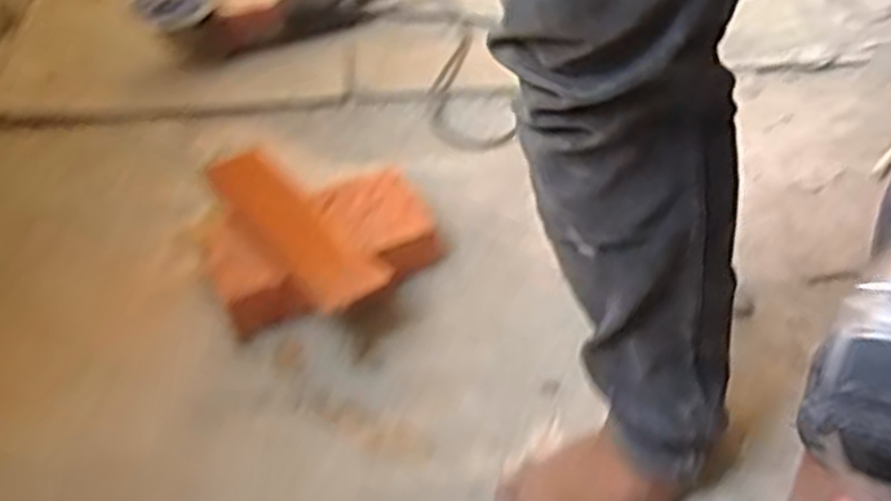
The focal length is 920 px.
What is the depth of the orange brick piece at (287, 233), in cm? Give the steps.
Edges: (222, 157), (364, 302)
Real span ≈ 18.1 cm
Span in the image = √((364 − 222)² + (302 − 157)²) = 203 px
Depth = focal length × real span / span in the image = 920 × 18.1 / 203 = 82.0 cm
